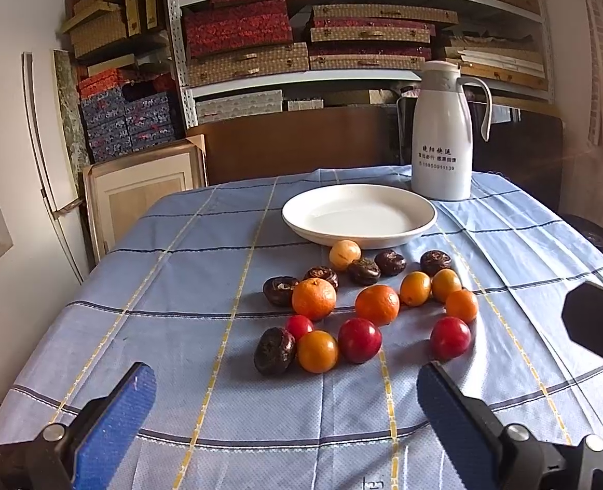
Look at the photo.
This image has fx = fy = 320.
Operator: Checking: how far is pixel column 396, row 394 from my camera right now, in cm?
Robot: 23.7 centimetres
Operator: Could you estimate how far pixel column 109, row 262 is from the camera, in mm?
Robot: 498 millimetres
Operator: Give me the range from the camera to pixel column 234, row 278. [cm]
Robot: 42.8 centimetres
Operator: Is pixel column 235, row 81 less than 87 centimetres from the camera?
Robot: No
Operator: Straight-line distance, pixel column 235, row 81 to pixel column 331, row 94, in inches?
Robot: 17.5 inches
